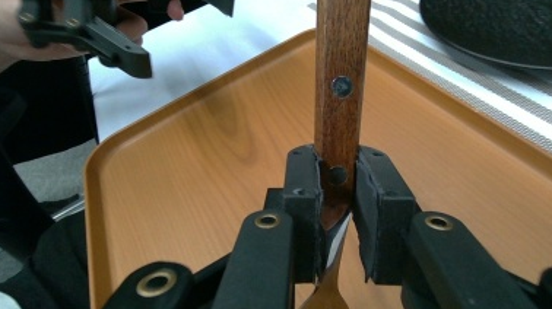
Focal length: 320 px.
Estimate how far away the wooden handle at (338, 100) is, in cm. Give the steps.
Actual size ≈ 1.1 cm
Endpoints: (315, 98), (360, 102)
Size in the image = sqrt((360 - 315)^2 + (102 - 98)^2) = 45 px
Distance = focal length * actual size / size in the image = 320 * 1.1 / 45 = 7.8 cm
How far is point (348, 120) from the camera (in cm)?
8.0
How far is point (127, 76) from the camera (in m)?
0.387
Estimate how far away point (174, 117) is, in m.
0.300
